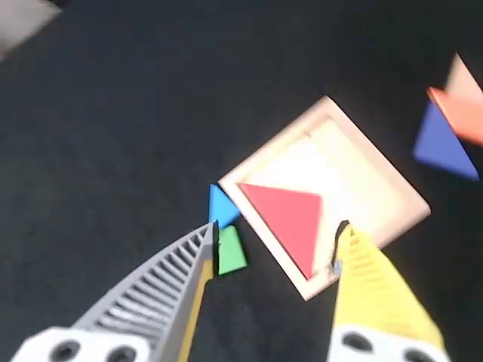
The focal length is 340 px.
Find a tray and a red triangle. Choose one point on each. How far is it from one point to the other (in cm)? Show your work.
Tray: at (392, 197), depth ≈ 28.2 cm
Red triangle: at (287, 215), depth ≈ 29.0 cm
Gap in the image plane ≈ 8.6 cm
Depth gap = 29.0 - 28.2 = 0.8 cm
Total distance = √(gap in the image plane² + depth gap²) = √(8.6² + 0.8²) = 8.6 cm
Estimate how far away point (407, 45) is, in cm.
30.3
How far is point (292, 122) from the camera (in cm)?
31.2
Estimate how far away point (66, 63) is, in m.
0.378
